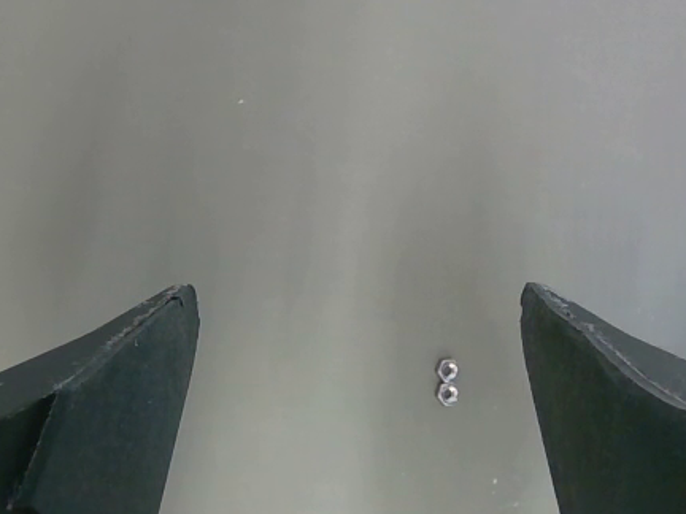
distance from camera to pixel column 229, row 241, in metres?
~0.361 metres.
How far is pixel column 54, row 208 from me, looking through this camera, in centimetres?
~33.4 centimetres.
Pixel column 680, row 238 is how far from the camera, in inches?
~18.3 inches.
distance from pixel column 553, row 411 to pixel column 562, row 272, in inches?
~12.8 inches.
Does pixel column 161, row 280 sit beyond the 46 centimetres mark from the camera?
No.
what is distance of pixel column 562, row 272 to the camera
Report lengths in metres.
~0.428 metres.
